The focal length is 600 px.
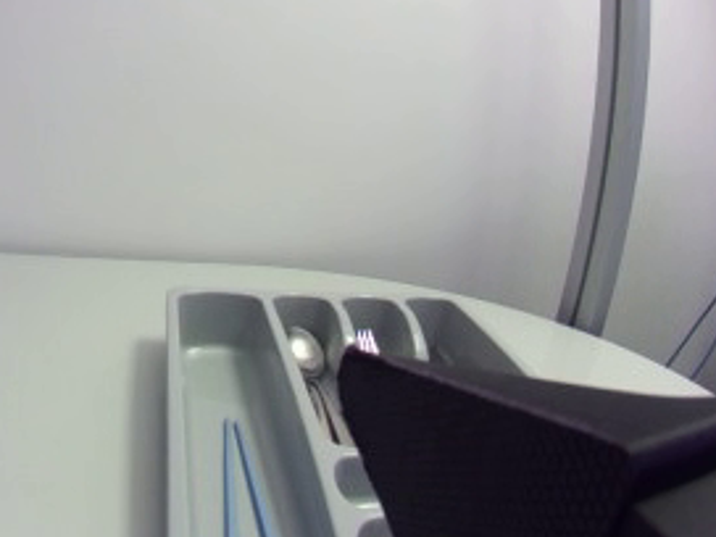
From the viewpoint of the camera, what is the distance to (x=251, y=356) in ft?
1.738

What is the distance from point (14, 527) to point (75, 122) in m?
0.563

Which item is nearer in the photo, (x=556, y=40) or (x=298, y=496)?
(x=298, y=496)

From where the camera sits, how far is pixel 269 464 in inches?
15.31

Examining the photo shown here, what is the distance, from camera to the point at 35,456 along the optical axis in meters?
0.339

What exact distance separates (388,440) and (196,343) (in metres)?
0.469

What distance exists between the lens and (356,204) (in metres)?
0.854

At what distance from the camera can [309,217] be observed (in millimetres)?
836

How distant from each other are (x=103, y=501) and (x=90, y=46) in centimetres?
57.9

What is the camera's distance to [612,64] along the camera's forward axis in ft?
2.208

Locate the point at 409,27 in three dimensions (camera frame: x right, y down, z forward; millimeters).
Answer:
(87, -331, 800)

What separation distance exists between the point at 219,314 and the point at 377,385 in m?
0.458

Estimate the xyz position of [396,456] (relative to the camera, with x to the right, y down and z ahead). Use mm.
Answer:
(7, 28, 87)

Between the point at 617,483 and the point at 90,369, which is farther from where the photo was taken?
the point at 90,369

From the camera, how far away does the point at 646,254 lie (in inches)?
42.41

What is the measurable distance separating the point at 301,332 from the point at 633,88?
491mm

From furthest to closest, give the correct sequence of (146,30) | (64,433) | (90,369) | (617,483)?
(146,30) > (90,369) > (64,433) > (617,483)

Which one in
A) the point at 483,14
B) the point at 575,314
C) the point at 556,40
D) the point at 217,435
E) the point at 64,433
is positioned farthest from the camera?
the point at 556,40

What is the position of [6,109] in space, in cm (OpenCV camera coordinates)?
(-44.1, -20.4, 64.8)

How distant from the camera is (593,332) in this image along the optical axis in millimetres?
739

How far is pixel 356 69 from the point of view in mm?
793

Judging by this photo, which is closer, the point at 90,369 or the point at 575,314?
the point at 90,369

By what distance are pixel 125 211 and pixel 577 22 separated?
776mm
